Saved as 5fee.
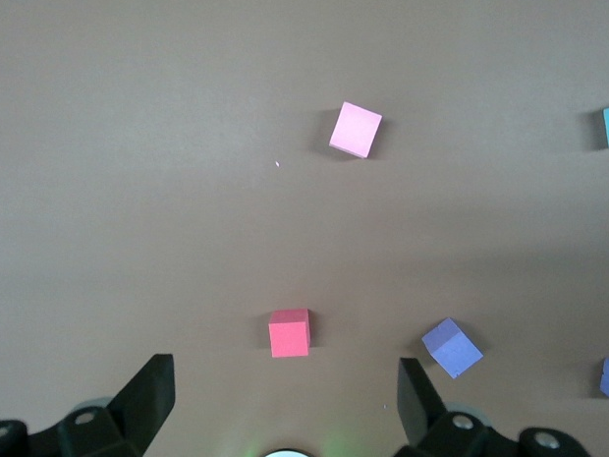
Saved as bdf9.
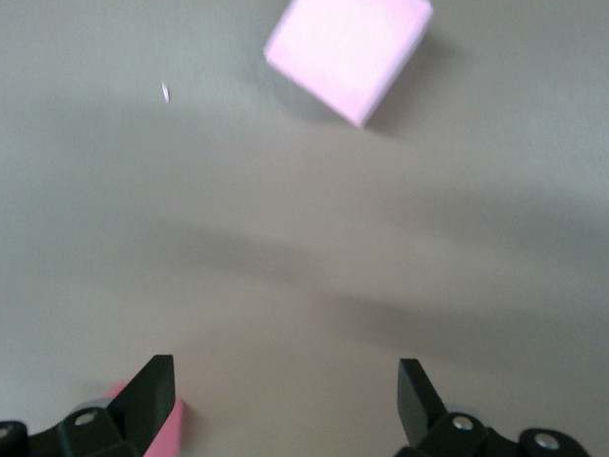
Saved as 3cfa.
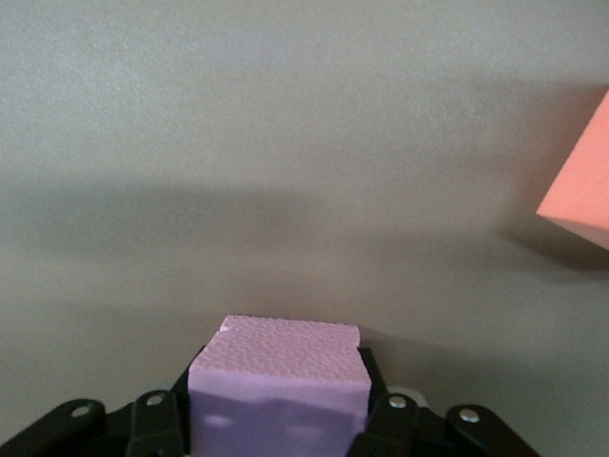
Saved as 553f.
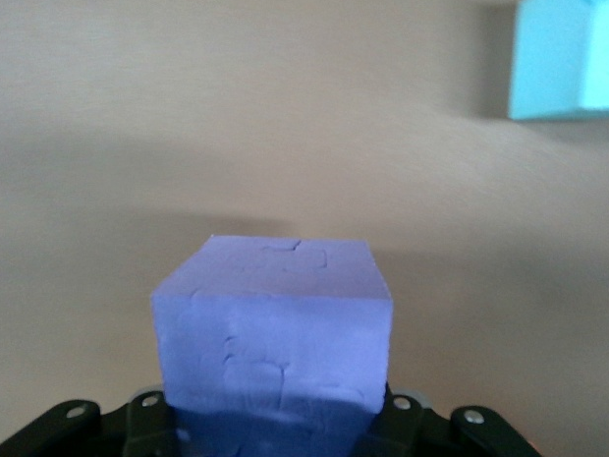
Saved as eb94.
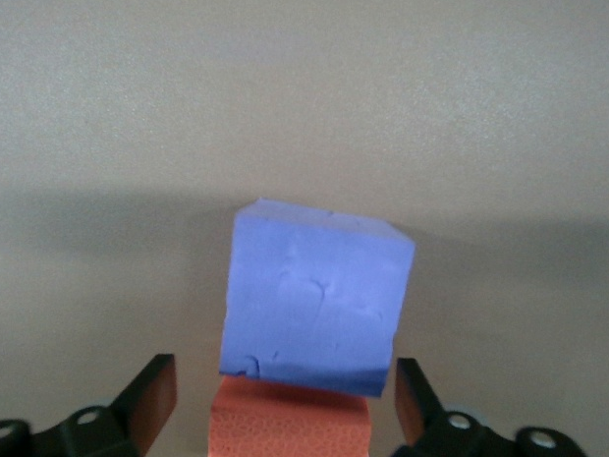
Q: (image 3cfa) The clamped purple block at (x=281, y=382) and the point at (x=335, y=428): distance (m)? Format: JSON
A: {"estimate_m": 0.02}
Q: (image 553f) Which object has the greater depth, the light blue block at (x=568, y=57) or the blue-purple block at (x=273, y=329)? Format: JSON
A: {"estimate": "light blue block"}
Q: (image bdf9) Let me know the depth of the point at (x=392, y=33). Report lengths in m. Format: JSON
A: {"estimate_m": 0.18}
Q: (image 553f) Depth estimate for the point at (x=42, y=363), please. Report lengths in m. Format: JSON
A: {"estimate_m": 0.25}
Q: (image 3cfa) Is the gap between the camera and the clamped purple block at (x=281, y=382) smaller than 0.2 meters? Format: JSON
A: {"estimate": true}
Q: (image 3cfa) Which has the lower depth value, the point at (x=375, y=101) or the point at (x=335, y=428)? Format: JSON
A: {"estimate": "point at (x=335, y=428)"}
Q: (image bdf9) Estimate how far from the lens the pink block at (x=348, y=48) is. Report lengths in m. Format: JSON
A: {"estimate_m": 0.19}
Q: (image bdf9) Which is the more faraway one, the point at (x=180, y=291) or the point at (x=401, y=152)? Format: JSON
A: {"estimate": "point at (x=180, y=291)"}
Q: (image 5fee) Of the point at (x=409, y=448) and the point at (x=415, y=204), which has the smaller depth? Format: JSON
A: {"estimate": "point at (x=409, y=448)"}
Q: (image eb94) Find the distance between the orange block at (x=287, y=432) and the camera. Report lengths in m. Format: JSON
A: {"estimate_m": 0.13}
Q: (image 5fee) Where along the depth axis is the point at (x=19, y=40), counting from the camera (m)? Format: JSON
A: {"estimate_m": 0.62}
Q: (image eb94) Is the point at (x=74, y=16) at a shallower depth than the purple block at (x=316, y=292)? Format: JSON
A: {"estimate": false}
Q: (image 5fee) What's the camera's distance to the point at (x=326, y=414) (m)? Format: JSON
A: {"estimate_m": 0.70}
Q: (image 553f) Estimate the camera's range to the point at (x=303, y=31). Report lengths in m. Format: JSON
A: {"estimate_m": 0.21}
